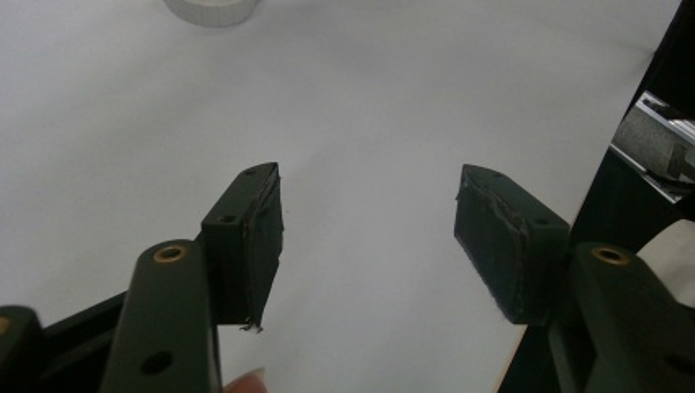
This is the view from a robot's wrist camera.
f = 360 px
Input: i need the depth for point <666, 146>
[1] 211.4 centimeters [2] 100.6 centimeters
Output: 2
Input: I need to know which is nearer the camera, point <94, 326> or point <35, 275>.
[1] point <94, 326> [2] point <35, 275>
Output: 1
Input: Depth to point <205, 272>, please.
[1] 3.7 centimeters [2] 7.1 centimeters
Output: 2
Input: Does point <225, 347> or point <454, 66> sit farther from the camera?
[1] point <225, 347> [2] point <454, 66>
Output: 2
Input: For the log: distance between point <35, 275> and point <94, 326>?
[1] 49.2 centimeters [2] 30.5 centimeters [3] 11.8 centimeters [4] 19.0 centimeters
Output: 3
